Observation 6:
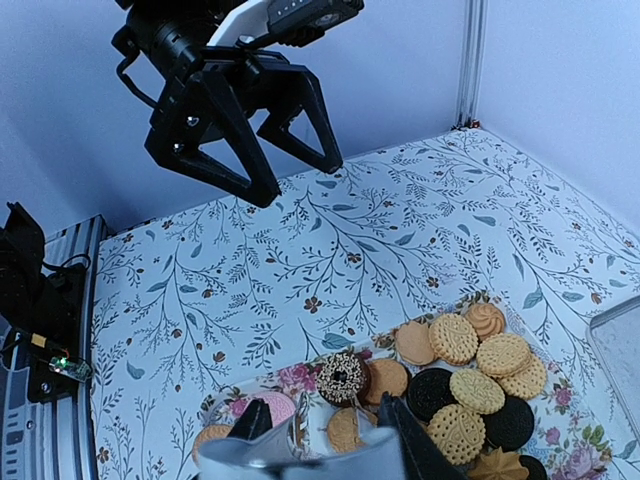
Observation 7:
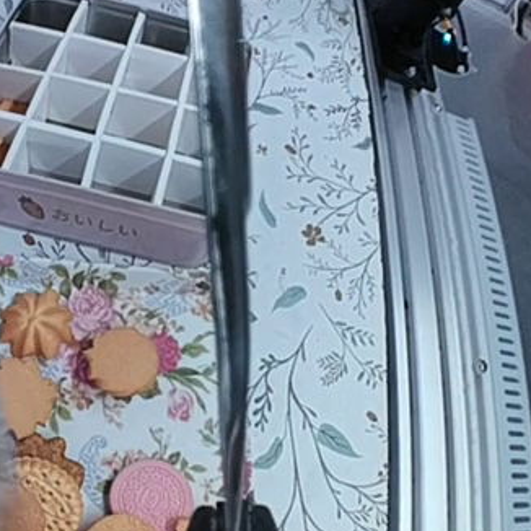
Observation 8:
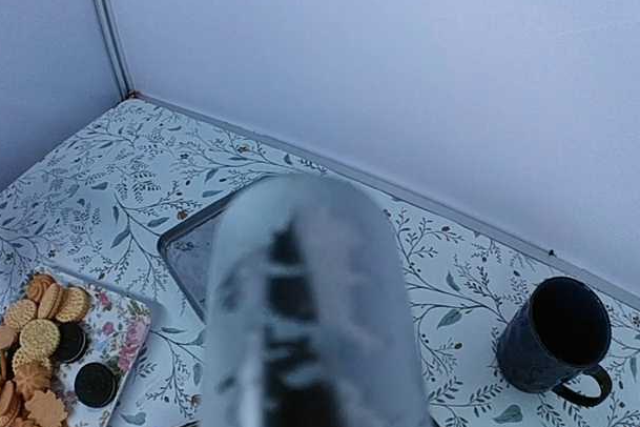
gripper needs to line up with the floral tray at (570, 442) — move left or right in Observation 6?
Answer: right
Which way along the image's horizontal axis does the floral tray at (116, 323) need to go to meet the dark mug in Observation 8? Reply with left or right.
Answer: right
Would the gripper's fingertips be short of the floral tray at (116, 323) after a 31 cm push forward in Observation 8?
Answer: No.
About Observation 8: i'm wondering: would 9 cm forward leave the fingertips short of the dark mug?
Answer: Yes.
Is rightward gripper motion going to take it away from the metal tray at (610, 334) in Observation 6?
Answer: No.
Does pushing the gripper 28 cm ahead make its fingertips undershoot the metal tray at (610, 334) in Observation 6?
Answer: No.
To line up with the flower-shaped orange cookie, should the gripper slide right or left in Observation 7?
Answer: left
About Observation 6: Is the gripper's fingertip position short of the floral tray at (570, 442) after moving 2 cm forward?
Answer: Yes.
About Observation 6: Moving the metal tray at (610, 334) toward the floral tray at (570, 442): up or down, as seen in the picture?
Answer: down
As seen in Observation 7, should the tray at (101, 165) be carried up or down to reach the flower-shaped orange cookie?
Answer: down
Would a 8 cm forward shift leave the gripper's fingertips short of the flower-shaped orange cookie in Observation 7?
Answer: Yes.
